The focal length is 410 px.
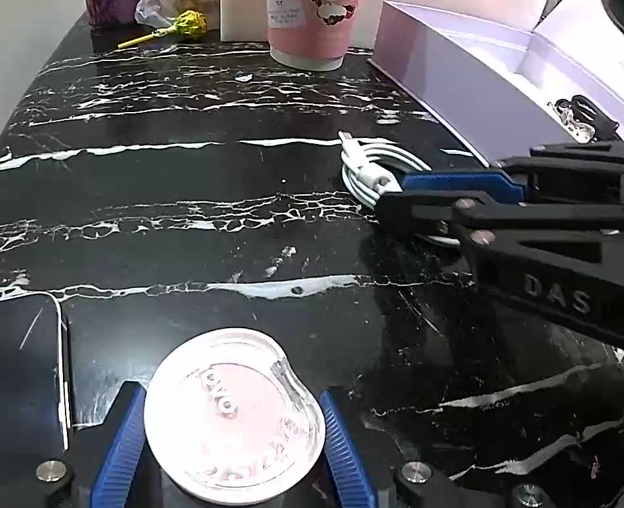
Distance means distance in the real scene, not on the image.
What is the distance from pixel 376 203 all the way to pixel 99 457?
0.144m

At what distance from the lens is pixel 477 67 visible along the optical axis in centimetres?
22.5

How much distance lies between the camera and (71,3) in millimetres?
412

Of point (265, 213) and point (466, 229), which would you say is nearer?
point (466, 229)

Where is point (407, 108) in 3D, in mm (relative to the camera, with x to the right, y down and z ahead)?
(72, -103, 274)

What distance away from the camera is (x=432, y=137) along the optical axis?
0.253 metres

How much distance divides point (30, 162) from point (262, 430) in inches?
7.35

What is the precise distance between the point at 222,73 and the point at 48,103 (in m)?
0.125

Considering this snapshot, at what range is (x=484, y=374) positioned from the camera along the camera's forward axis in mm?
146

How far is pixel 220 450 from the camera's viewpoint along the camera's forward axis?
10.3 cm

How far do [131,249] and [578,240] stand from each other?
0.520ft

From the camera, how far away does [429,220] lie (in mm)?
151

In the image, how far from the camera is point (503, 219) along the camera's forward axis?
11.8 cm

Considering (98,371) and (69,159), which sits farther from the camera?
(69,159)

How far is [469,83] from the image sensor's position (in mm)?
237

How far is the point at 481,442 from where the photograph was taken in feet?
0.420

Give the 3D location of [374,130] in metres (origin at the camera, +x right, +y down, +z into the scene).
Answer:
(0.041, -0.076, 0.243)

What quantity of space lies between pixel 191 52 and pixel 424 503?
1.072 ft

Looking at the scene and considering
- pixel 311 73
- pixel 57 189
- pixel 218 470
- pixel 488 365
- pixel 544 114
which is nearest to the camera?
pixel 218 470

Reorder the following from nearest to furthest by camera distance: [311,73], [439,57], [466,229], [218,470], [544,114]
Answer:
1. [218,470]
2. [466,229]
3. [544,114]
4. [439,57]
5. [311,73]

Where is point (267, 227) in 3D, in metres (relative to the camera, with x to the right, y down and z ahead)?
(-0.019, -0.012, 0.174)

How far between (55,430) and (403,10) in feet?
1.048

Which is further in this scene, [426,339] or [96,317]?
[426,339]
